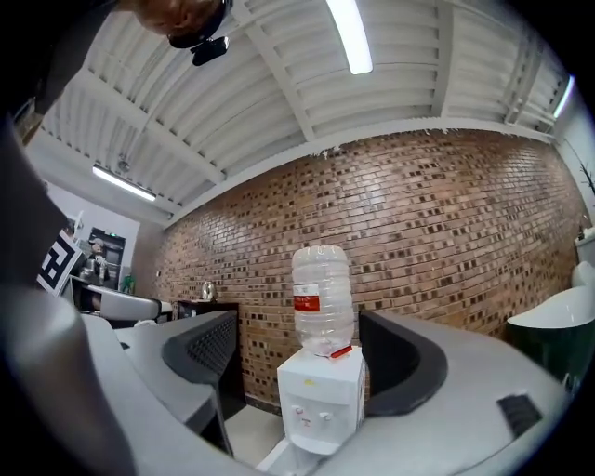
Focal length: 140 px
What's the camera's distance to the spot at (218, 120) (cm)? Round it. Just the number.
121
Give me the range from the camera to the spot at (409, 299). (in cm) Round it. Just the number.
72
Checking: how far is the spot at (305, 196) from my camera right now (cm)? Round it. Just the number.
124
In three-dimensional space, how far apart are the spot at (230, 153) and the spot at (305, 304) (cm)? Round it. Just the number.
215
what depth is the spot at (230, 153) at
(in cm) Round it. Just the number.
170
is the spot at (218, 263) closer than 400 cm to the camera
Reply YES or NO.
YES
